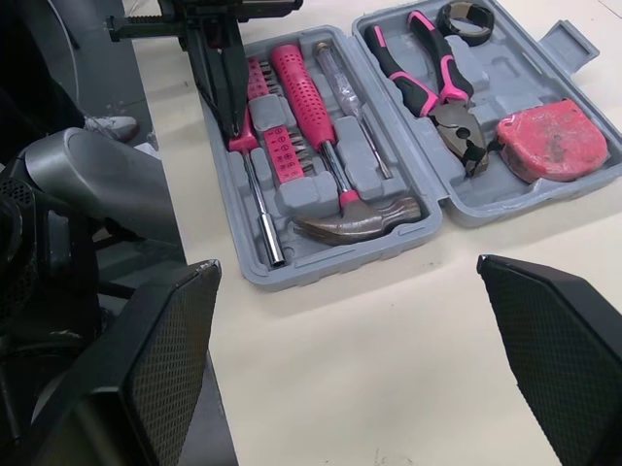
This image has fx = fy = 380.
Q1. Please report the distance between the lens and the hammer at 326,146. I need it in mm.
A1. 255 mm

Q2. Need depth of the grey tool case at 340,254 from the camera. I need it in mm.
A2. 212 mm

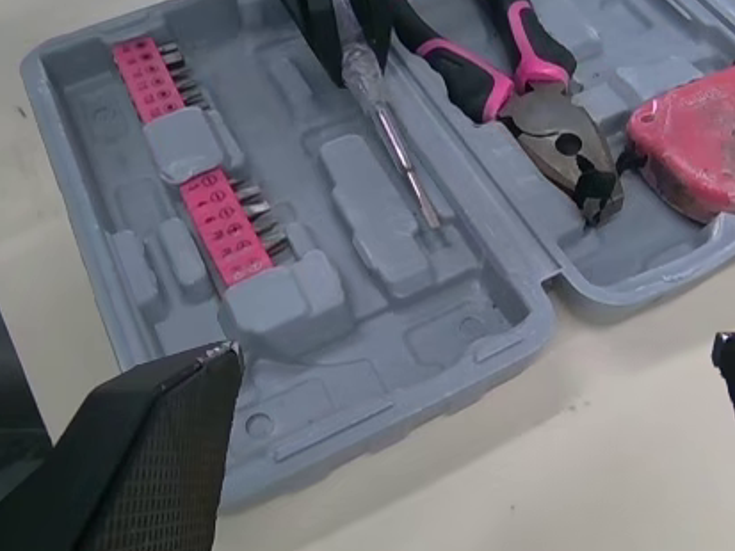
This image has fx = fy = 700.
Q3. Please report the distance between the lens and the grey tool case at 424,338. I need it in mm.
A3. 212 mm

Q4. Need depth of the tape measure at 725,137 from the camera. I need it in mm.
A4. 227 mm

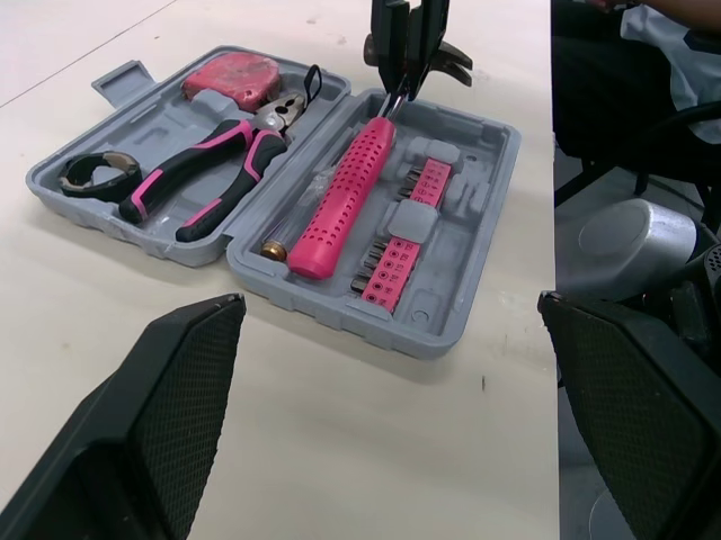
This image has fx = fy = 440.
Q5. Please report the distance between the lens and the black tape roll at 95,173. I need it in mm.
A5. 251 mm

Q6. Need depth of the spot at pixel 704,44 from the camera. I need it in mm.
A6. 733 mm

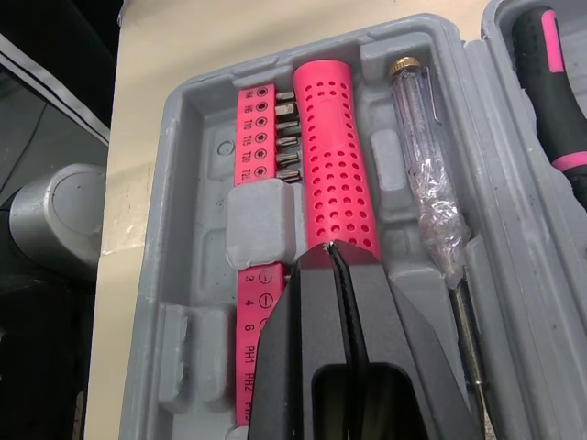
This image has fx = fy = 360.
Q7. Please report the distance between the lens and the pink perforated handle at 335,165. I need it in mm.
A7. 122 mm

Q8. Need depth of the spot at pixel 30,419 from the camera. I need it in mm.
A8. 207 mm

